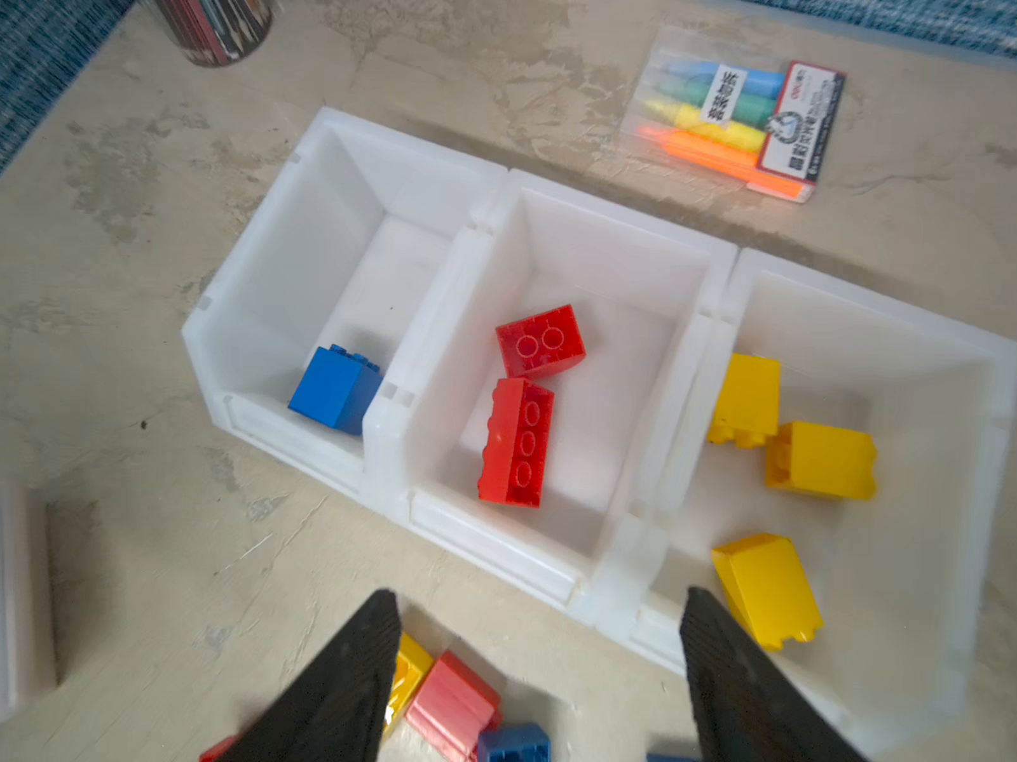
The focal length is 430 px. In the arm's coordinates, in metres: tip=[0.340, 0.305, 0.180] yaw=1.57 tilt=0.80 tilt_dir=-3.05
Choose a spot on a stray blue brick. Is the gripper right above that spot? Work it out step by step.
Stray blue brick: pixel (338, 387)
Going straight down, the gripper lands at: (560, 571)
Error right in the picture ≈ -0.128 m
Error up in the picture ≈ 0.093 m
Picture right, in the arm's axes = (cos(yaw), sin(yaw)) = (cos(1.57), sin(1.57)) = (0.001, 1.000)
Picture up, in the arm's axes = (-sin(yaw), cos(yaw)) = (-1.000, 0.001)
Move = error right * picture right + error up * picture up = -0.128 * (0.001, 1.000) + 0.093 * (-1.000, 0.001) = (-0.093, -0.128) m
Target = tip + move = (0.340, 0.305) + (-0.093, -0.128) = (0.247, 0.177) m
Length of the move = sqrt((-0.093)^2 + (-0.128)^2) = 0.158 m
Lined up (within 0.02 m)? 0.158 >= 0.02, so no
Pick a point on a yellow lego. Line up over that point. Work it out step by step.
Yellow lego: pixel (817, 458)
Going straight down, the gripper lands at: (560, 571)
Error right in the picture ≈ 0.131 m
Error up in the picture ≈ 0.049 m
Picture right, in the arm's axes = (cos(yaw), sin(yaw)) = (cos(1.57), sin(1.57)) = (0.001, 1.000)
Picture up, in the arm's axes = (-sin(yaw), cos(yaw)) = (-1.000, 0.001)
Move = error right * picture right + error up * picture up = 0.131 * (0.001, 1.000) + 0.049 * (-1.000, 0.001) = (-0.049, 0.131) m
Target = tip + move = (0.340, 0.305) + (-0.049, 0.131) = (0.291, 0.436) m
Length of the move = sqrt((-0.049)^2 + 0.131^2) = 0.140 m
Lined up to begin with (within 0.02 m)? 0.140 >= 0.02, so no
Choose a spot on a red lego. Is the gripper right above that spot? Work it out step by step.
Red lego: pixel (520, 421)
Going straight down, the gripper lands at: (560, 571)
Error right in the picture ≈ -0.021 m
Error up in the picture ≈ 0.072 m
Picture right, in the arm's axes = (cos(yaw), sin(yaw)) = (cos(1.57), sin(1.57)) = (0.001, 1.000)
Picture up, in the arm's axes = (-sin(yaw), cos(yaw)) = (-1.000, 0.001)
Move = error right * picture right + error up * picture up = -0.021 * (0.001, 1.000) + 0.072 * (-1.000, 0.001) = (-0.072, -0.021) m
Target = tip + move = (0.340, 0.305) + (-0.072, -0.021) = (0.268, 0.284) m
Length of the move = sqrt((-0.072)^2 + (-0.021)^2) = 0.075 m
Lined up (within 0.02 m)? 0.075 >= 0.02, so no
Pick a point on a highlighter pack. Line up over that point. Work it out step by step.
Highlighter pack: pixel (732, 109)
Going straight down, the gripper lands at: (560, 571)
Error right in the picture ≈ 0.124 m
Error up in the picture ≈ 0.274 m
Picture right, in the arm's axes = (cos(yaw), sin(yaw)) = (cos(1.57), sin(1.57)) = (0.001, 1.000)
Picture up, in the arm's axes = (-sin(yaw), cos(yaw)) = (-1.000, 0.001)
Move = error right * picture right + error up * picture up = 0.124 * (0.001, 1.000) + 0.274 * (-1.000, 0.001) = (-0.274, 0.124) m
Target = tip + move = (0.340, 0.305) + (-0.274, 0.124) = (0.066, 0.429) m
Length of the move = sqrt((-0.274)^2 + 0.124^2) = 0.301 m
Lined up to begin with (within 0.02 m)? 0.301 >= 0.02, so no
